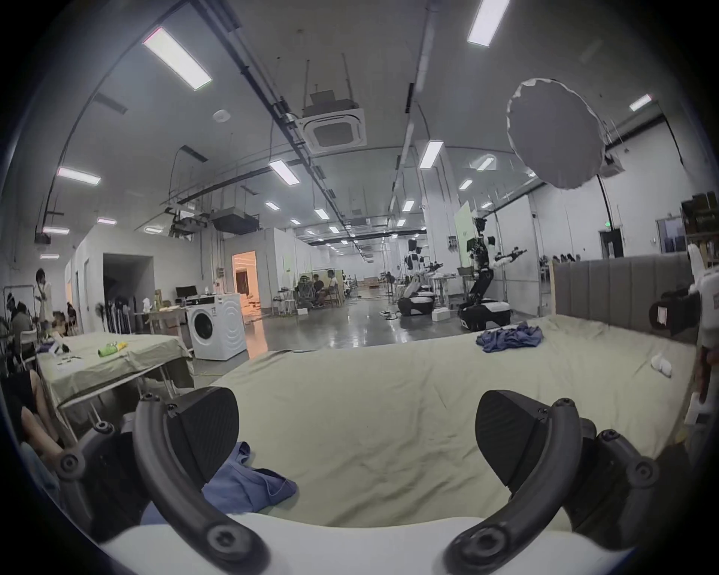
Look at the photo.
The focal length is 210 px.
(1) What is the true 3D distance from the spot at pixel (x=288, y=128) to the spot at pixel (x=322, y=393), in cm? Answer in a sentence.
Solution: Taking depth into account, the spot at pixel (x=288, y=128) and the spot at pixel (x=322, y=393) are 437.1cm apart.
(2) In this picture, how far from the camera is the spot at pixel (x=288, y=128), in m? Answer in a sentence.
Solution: From the viewpoint of this photo, the spot at pixel (x=288, y=128) is 3.148m away.
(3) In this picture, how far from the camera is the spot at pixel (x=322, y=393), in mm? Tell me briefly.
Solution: The depth of the spot at pixel (x=322, y=393) is 645mm.
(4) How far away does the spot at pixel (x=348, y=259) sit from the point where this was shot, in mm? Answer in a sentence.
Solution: The distance from the camera to the spot at pixel (x=348, y=259) is 7998mm.
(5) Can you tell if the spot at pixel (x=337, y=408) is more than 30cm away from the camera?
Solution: yes
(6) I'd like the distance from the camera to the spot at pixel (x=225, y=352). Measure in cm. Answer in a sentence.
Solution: The distance between the lens and the spot at pixel (x=225, y=352) is 226.5cm.
